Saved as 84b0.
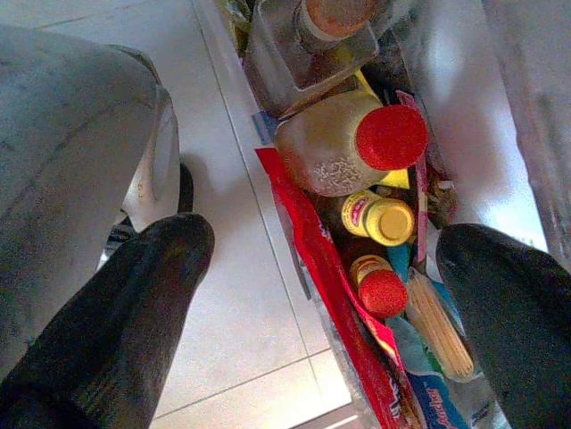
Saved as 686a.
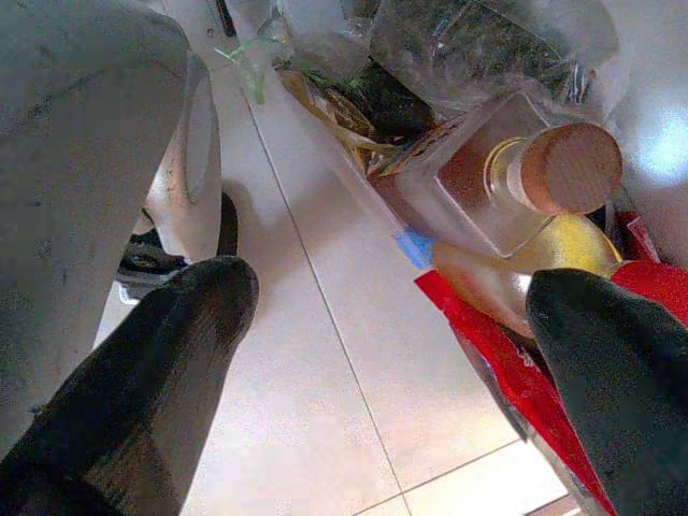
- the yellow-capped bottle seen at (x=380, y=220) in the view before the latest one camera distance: 24 centimeters
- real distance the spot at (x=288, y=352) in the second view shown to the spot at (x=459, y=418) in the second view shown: 27 centimeters
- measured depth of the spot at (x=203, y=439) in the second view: 8 centimeters
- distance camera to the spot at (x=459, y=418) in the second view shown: 64 centimeters
